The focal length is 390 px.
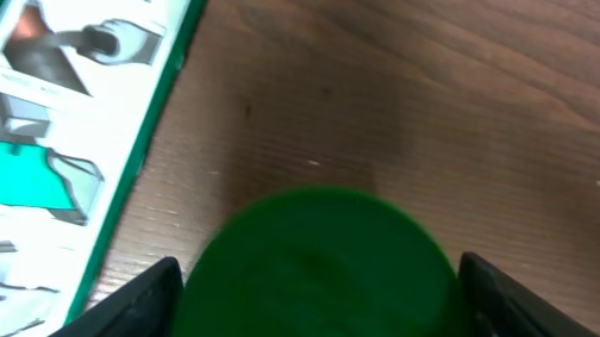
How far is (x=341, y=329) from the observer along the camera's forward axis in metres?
0.079

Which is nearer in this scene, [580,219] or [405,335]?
[405,335]

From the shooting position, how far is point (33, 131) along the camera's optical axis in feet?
0.479

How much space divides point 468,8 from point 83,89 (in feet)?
0.621

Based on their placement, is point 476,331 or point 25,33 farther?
point 25,33

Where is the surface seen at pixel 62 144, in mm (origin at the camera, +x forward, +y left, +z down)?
(148, 90, -9)

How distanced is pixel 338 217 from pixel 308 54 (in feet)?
0.383

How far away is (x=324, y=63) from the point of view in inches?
7.22

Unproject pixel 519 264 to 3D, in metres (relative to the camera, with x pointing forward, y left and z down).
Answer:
(0.188, -0.109, 0.048)

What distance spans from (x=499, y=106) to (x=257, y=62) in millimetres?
126

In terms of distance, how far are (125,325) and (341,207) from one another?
1.84 inches

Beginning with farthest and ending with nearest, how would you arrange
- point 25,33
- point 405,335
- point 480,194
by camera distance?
point 480,194 > point 25,33 > point 405,335

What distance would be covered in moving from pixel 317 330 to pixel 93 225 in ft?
0.358

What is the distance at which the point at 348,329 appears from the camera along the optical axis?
0.079m

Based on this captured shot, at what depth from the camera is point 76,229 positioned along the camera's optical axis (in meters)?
0.148

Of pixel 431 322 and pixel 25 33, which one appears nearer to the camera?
pixel 431 322

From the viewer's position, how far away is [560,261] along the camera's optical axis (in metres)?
0.192

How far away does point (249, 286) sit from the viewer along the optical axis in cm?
8.1

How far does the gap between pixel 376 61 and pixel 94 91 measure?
126mm

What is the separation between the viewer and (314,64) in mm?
182

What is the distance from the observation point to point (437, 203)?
0.607 ft

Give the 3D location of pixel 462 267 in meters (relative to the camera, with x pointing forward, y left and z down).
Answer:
(0.091, -0.038, 0.023)

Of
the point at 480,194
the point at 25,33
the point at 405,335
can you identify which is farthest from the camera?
the point at 480,194
